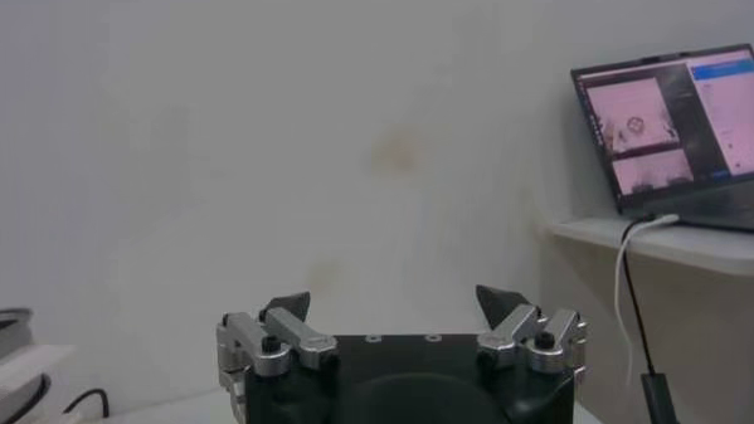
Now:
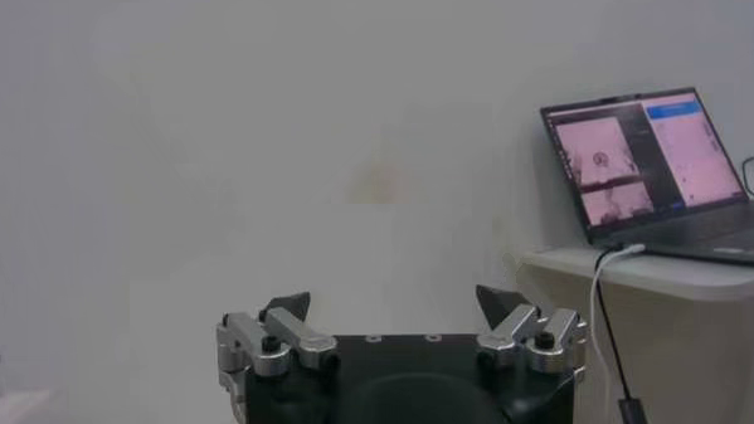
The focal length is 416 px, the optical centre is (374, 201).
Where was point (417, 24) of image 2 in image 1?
out of view
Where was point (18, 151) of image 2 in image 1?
[46, 120]
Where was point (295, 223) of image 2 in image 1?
[313, 190]
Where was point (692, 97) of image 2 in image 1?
[747, 55]
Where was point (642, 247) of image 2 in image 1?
[675, 217]
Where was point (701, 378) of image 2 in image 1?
[737, 356]
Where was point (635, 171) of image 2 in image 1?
[674, 137]
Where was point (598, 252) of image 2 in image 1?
[627, 222]
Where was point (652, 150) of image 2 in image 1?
[695, 114]
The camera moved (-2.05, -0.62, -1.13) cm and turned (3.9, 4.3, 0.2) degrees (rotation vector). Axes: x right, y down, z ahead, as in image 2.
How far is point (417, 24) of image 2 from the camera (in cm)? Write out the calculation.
Match in image 1: out of view, so can't triangulate
Depth by eye ≈ 70.8 cm
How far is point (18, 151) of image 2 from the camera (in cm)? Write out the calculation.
Match in image 1: (46, 120)
Lens distortion: small
Without the rotation = (46, 120) rotated by (-3.9, -4.3, -0.2) degrees = (-4, 146)
Disparity in x = -4 − 18 = -22 px
Pixels from centre = -4 − 374 = -378 px
Depth = (focal length × move right − pixels from centre × move ahead) / disparity = (416 × (-2.05) − (-378) × (-1.13)) / (-22) = (-852.8 − 427.14) / (-22) = -1279.94 / (-22) = 58.2 cm
